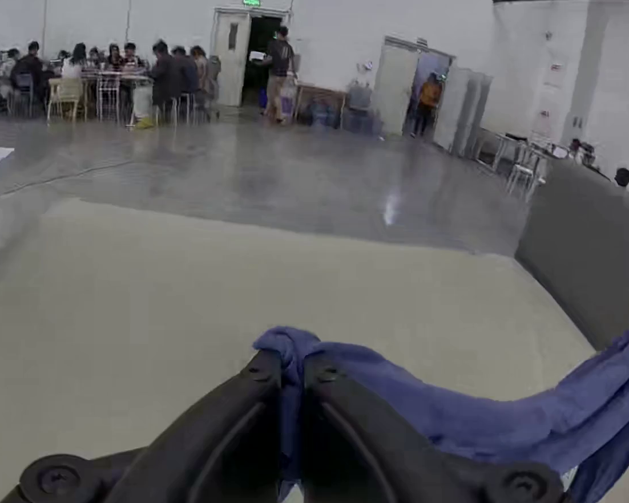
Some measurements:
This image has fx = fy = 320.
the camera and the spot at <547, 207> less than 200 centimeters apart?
Yes
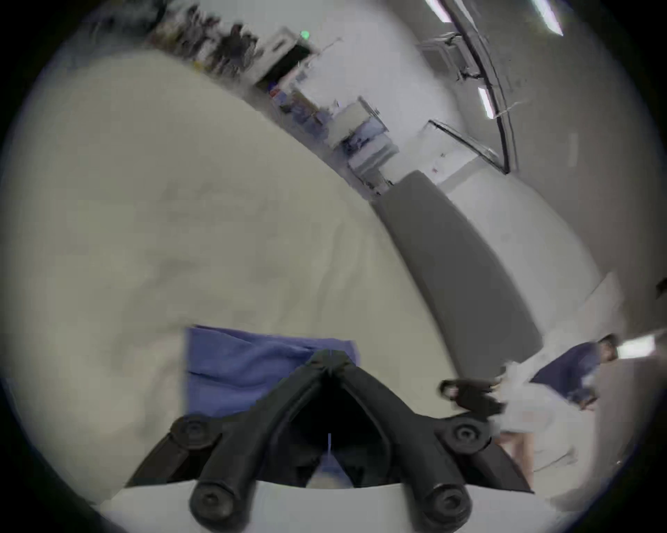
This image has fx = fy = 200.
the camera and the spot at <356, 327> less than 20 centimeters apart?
No
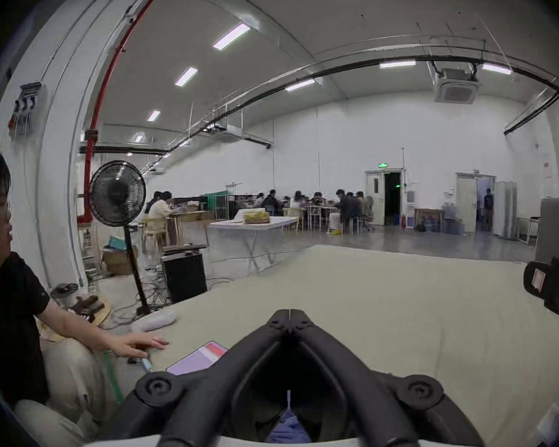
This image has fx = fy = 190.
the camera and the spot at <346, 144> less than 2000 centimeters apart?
Yes
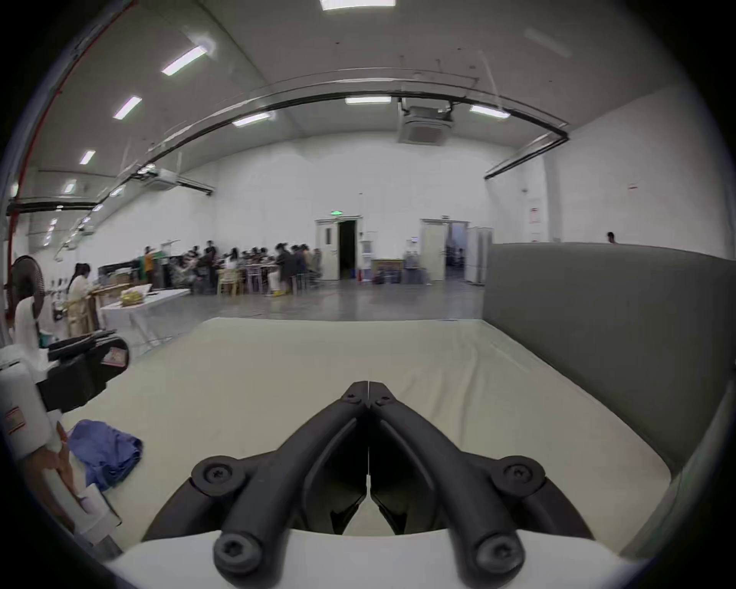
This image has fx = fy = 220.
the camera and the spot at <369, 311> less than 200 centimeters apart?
No
